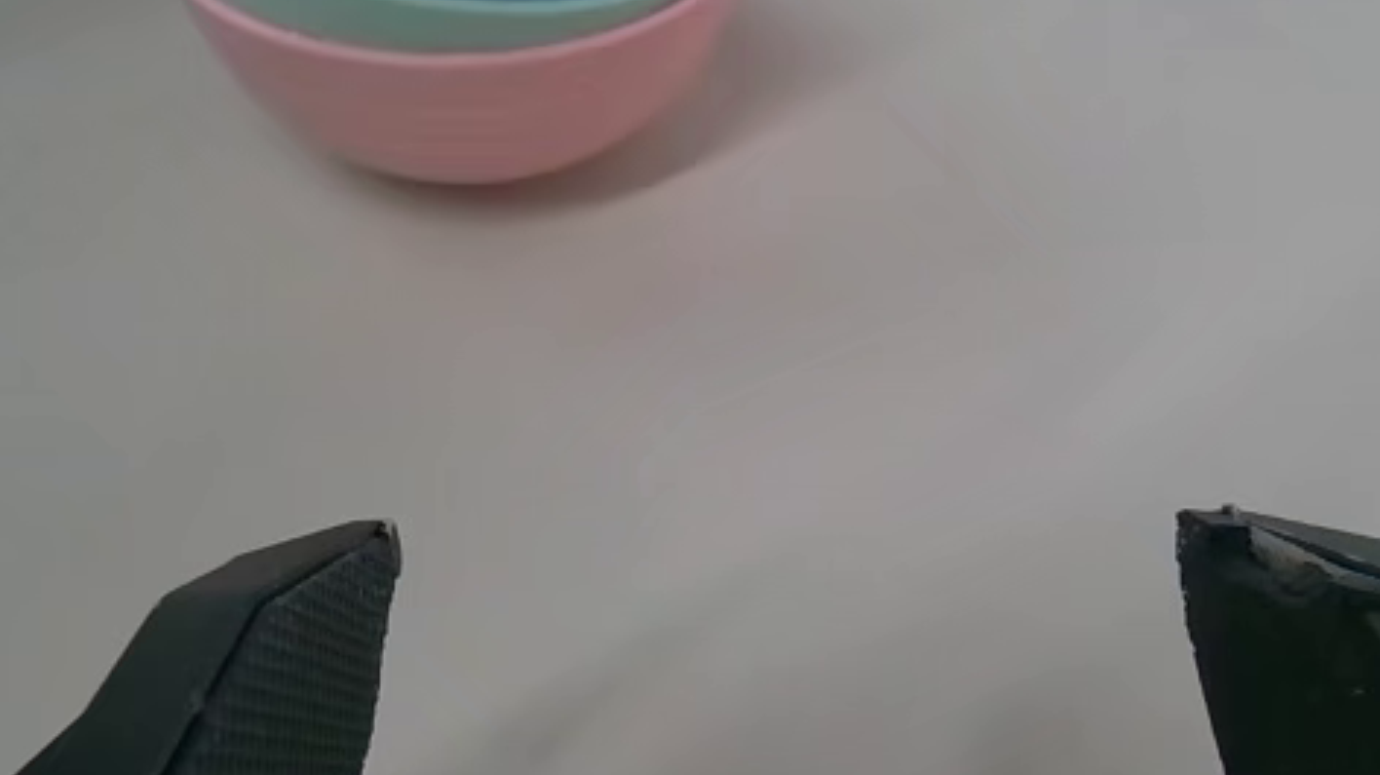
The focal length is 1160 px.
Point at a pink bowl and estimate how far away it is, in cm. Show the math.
Position in the image: (466, 115)
Opposite edges: (218, 51), (707, 58)
Size in the image = sqrt((707 - 218)**2 + (58 - 51)**2) = 489 px
Physical size ~ 10.3 cm
Depth = focal length * physical size / size in the image = 1160 * 10.3 / 489 = 24.4 cm
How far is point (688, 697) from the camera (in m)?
0.194
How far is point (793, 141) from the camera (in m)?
0.294
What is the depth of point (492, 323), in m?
0.249
